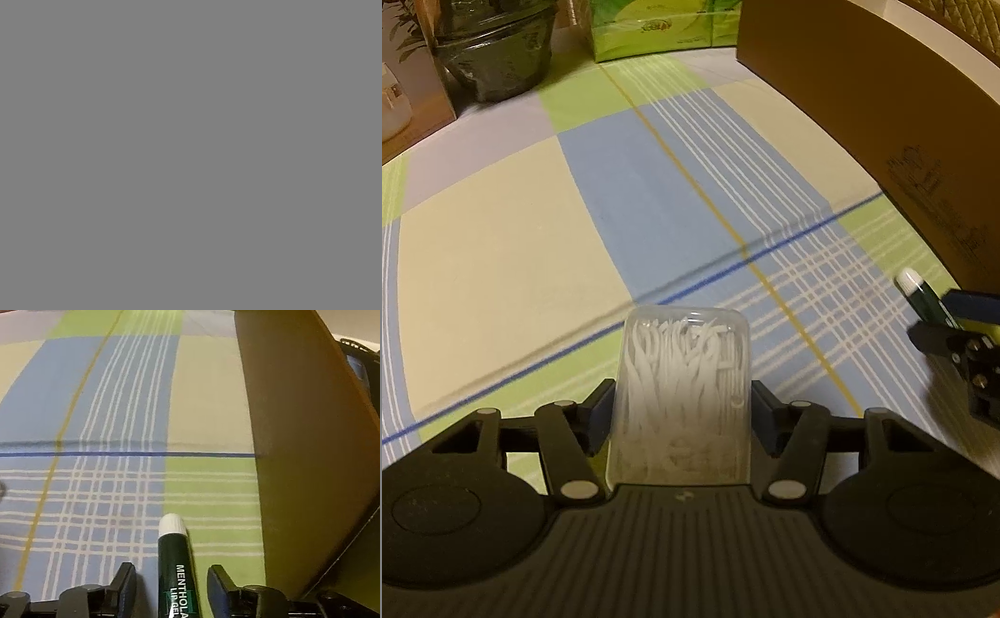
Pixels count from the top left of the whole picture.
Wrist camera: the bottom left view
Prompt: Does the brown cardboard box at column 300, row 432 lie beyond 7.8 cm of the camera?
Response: yes

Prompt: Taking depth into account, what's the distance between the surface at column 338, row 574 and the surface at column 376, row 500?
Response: roughly 3.8 cm

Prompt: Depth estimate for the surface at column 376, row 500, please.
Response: roughly 7.1 cm

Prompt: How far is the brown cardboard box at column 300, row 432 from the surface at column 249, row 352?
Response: roughly 16.0 cm

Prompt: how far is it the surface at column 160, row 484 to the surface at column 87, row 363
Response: roughly 16.1 cm

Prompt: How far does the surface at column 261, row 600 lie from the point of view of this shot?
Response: roughly 8.7 cm

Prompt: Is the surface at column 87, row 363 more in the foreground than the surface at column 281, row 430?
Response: no

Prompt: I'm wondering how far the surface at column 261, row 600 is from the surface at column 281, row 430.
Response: roughly 9.5 cm

